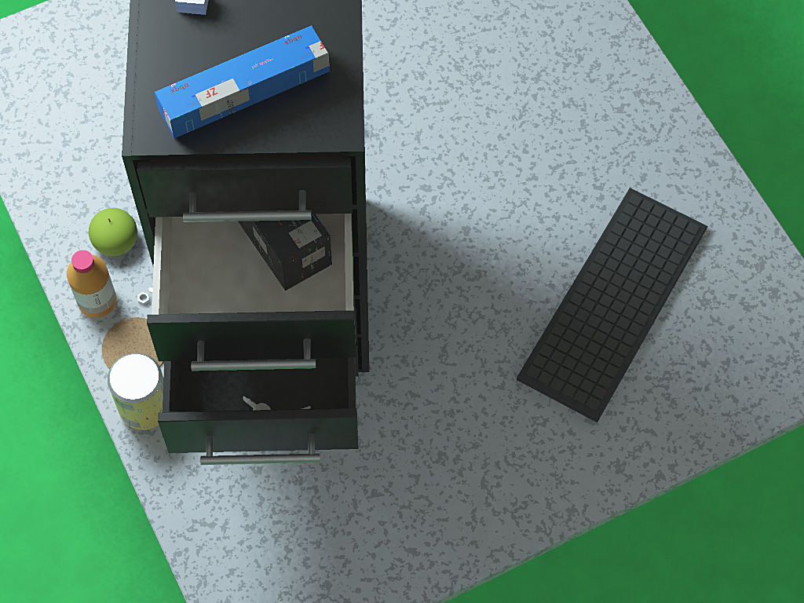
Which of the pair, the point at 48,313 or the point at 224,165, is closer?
the point at 224,165

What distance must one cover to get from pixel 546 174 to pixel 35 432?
3.555 feet

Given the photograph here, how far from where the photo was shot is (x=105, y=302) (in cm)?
236.0

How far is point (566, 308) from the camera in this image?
238.3 centimetres

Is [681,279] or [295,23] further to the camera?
[681,279]

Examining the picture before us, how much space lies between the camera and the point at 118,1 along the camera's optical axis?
262.6cm

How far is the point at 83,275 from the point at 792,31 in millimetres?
1710

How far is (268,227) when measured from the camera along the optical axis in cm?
194.0

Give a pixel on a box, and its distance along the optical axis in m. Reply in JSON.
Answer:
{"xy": [243, 82], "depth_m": 1.791}

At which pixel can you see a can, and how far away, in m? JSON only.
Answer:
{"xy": [137, 389], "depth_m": 2.221}

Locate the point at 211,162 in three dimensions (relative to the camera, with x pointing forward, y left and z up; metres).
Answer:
(1.805, 0.209, 0.153)

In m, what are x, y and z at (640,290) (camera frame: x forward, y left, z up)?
(2.396, -0.347, 0.015)

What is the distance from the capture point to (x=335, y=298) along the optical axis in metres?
1.987

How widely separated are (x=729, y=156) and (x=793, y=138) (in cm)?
78.5

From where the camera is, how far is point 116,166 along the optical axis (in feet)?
8.190

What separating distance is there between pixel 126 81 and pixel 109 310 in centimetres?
62.1

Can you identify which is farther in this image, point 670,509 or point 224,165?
point 670,509

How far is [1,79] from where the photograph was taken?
8.404 feet

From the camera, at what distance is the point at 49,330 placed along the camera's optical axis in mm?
3051
